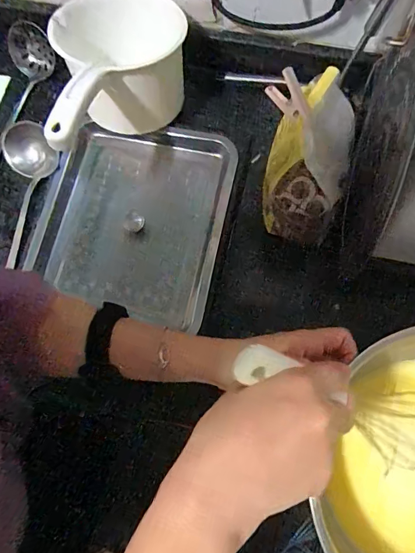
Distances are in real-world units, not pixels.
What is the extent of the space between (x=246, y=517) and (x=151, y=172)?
0.480m

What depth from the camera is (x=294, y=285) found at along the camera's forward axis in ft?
1.689

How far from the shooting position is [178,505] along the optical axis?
0.682 feet

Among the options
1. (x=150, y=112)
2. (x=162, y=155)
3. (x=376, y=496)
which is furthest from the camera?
(x=162, y=155)

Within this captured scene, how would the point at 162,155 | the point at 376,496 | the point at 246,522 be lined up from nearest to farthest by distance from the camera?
the point at 246,522
the point at 376,496
the point at 162,155

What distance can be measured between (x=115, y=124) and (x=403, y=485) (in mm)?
540

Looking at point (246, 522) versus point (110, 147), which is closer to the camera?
point (246, 522)

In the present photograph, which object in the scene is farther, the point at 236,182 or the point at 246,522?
the point at 236,182

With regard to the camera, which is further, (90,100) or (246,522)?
(90,100)

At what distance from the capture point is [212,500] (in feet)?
0.672

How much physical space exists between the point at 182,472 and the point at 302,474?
67mm

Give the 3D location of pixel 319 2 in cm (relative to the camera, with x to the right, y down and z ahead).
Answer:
(13.6, -33.0, 48.9)

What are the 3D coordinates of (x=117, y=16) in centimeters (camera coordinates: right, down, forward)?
(-11.5, -33.6, 54.4)

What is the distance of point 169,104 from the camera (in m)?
0.538

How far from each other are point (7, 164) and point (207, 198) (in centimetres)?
28.6

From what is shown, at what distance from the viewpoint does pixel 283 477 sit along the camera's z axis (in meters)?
0.209

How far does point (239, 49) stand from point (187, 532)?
0.583 meters

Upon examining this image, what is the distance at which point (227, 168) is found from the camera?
22.00 inches

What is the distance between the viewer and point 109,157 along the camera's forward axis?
58.7 centimetres

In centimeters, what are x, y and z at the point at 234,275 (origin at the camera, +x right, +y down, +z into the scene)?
(3.8, 0.0, 54.3)

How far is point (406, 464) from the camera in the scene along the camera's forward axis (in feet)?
1.200

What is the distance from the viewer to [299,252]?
0.516 metres

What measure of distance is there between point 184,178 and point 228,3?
0.736ft
